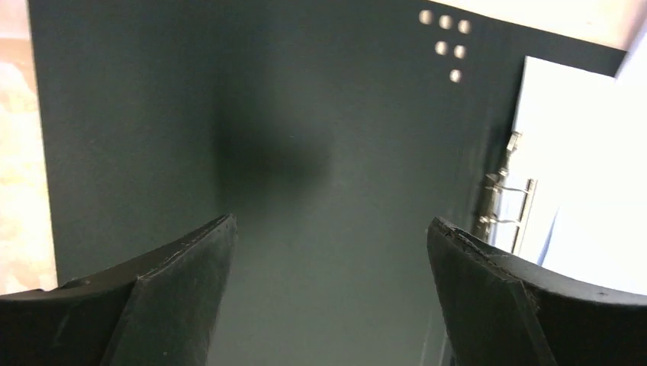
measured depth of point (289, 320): 21 cm
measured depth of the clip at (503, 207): 26 cm
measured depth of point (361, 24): 18 cm
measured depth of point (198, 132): 17 cm
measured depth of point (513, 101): 24 cm
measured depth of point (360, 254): 22 cm
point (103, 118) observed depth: 15 cm
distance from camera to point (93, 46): 14 cm
